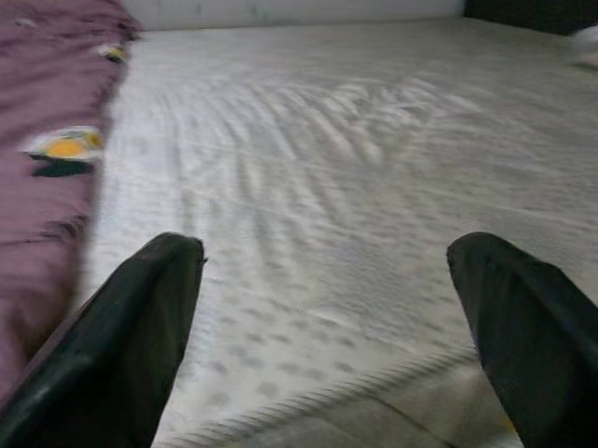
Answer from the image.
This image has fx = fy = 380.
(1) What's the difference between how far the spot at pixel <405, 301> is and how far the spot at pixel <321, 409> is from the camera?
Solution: about 6.1 centimetres
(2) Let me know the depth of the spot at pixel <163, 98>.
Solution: about 65.1 centimetres
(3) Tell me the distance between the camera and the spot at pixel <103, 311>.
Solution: about 6.1 centimetres
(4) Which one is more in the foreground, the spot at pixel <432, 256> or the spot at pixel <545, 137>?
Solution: the spot at pixel <432, 256>
